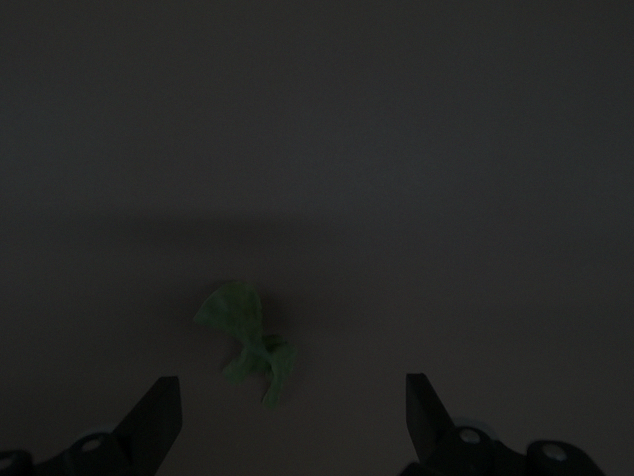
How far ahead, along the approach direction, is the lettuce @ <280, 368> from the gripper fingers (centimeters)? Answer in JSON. {"answer_cm": 18.5}
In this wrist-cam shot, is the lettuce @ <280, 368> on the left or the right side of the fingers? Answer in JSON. {"answer": "left"}
